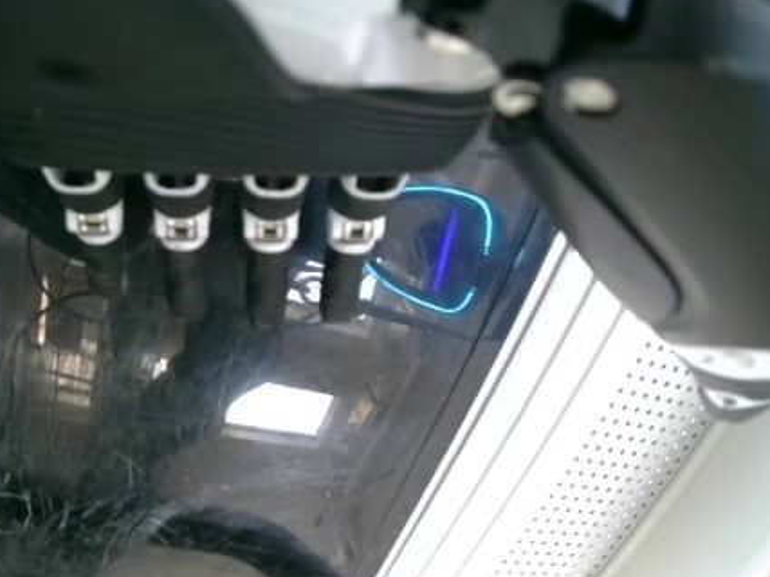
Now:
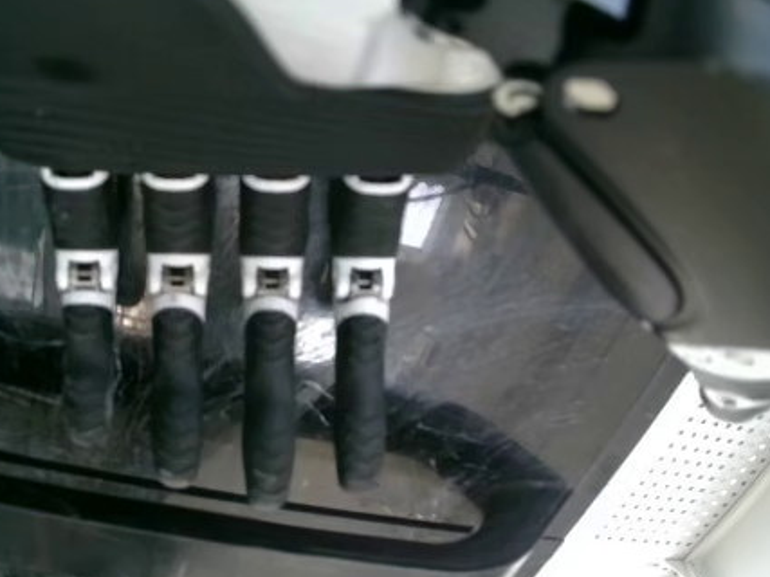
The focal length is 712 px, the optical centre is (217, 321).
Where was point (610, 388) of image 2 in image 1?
[361, 518]
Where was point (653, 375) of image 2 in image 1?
[393, 509]
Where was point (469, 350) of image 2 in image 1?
[255, 498]
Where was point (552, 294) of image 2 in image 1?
[307, 465]
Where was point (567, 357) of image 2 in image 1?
[325, 501]
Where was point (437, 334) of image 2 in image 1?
[231, 489]
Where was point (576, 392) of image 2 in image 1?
[336, 521]
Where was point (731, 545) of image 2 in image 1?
out of view
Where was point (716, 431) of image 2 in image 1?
[586, 495]
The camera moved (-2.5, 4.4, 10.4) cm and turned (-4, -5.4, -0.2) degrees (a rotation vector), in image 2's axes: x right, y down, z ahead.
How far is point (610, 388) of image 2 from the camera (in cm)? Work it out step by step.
Same point in image 1: (361, 518)
Lens distortion: too large to triangulate
Estimated depth: about 18.4 cm
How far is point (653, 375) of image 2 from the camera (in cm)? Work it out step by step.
Same point in image 1: (393, 509)
Lens distortion: too large to triangulate
Estimated depth: about 18.1 cm
